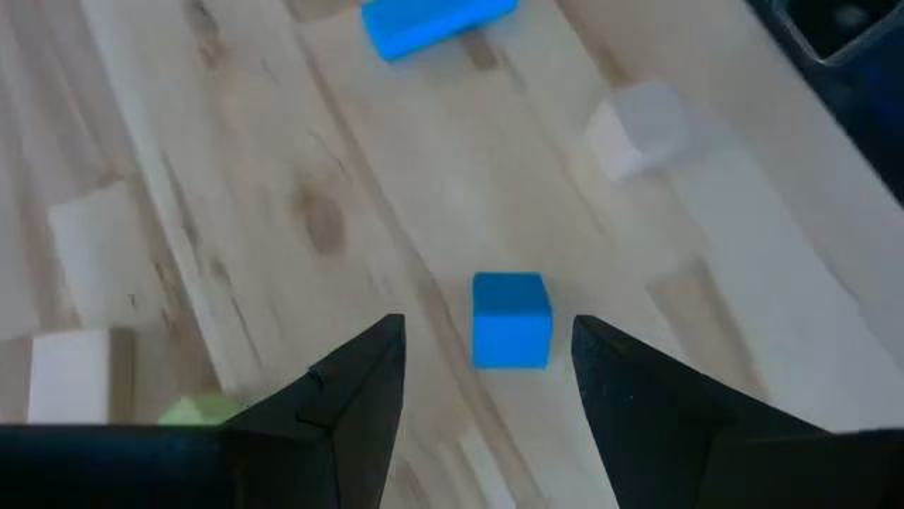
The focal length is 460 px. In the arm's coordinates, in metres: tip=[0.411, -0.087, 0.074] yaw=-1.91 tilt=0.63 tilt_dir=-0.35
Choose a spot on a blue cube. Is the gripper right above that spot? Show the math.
Blue cube: pixel (510, 318)
Where the gripper would land: (480, 360)
Offset right in the image: about 0.011 m
Offset up in the image: about 0.016 m
Image right, in the arm's axes = (cos(yaw), sin(yaw)) = (cos(-1.91), sin(-1.91)) = (-0.333, -0.943)
Image up, in the arm's axes = (-sin(yaw), cos(yaw)) = (0.943, -0.333)
Move = offset right * image right + offset up * image up = 0.011 * (-0.333, -0.943) + 0.016 * (0.943, -0.333) = (0.011, -0.016) m
Target = tip + move = (0.411, -0.087) + (0.011, -0.016) = (0.422, -0.103) m
Distance to move = sqrt(0.011^2 + (-0.016)^2) = 0.019 m
Lined up (within 0.02 m)? 0.019 < 0.02, so yes
